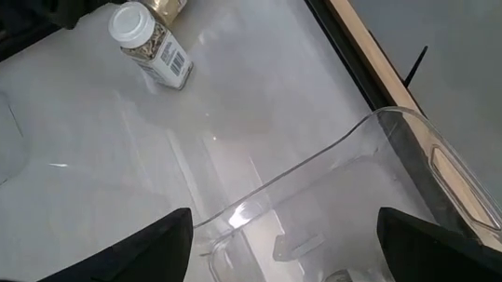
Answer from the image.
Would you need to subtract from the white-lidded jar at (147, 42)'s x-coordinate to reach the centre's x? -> No.
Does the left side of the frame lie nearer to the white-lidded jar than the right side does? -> Yes.
